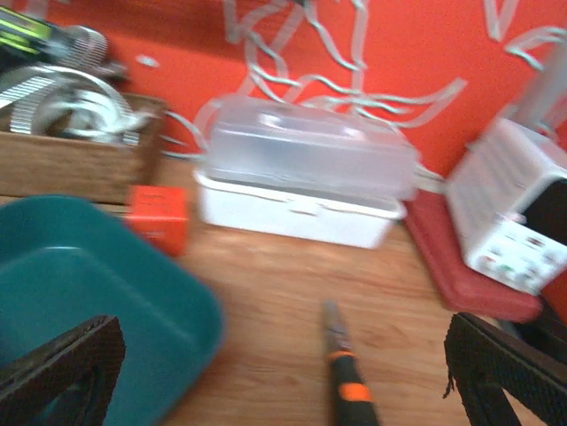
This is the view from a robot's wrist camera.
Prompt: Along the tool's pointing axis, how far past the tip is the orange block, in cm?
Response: 24.2 centimeters

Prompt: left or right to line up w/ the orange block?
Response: left

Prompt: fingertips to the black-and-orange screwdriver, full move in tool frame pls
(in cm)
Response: right: 5.5 centimeters, down: 18.7 centimeters, forward: 12.0 centimeters

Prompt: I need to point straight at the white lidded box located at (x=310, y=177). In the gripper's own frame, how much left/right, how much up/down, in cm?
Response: right: 2.9 centimeters, down: 7.7 centimeters

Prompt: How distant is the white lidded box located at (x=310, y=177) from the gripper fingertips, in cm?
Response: 32.6 centimeters

